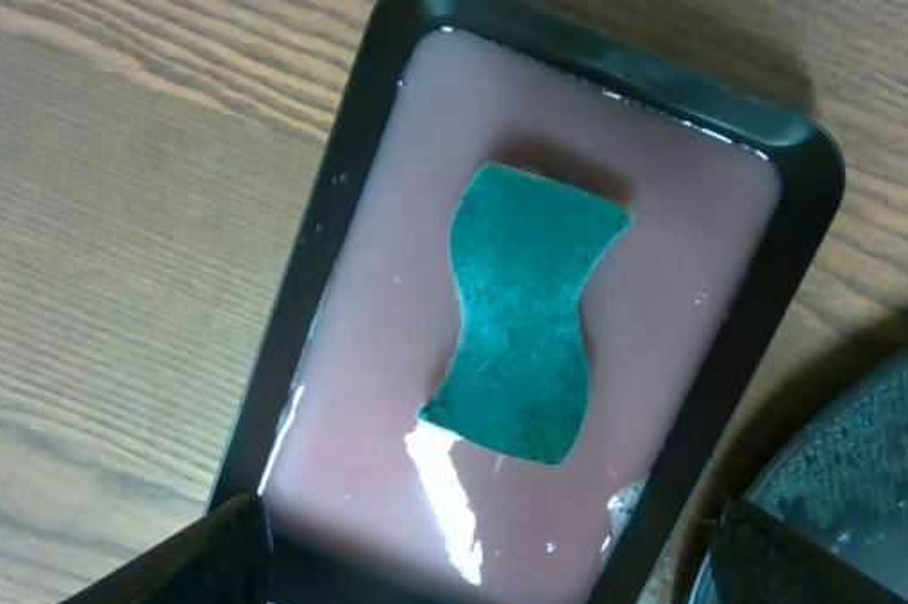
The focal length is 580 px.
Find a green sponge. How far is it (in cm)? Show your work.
Pixel: (526, 313)
Edges: (489, 448), (550, 181)
Span in pixels = sqrt((550 - 489)^2 + (448 - 181)^2) = 274 px
Real span: about 11.3 cm
Distance from the camera = focal length * real span / span in pixels = 580 * 11.3 / 274 = 23.9 cm
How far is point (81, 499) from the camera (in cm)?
30.2
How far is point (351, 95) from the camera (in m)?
0.217
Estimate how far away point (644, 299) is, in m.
0.259
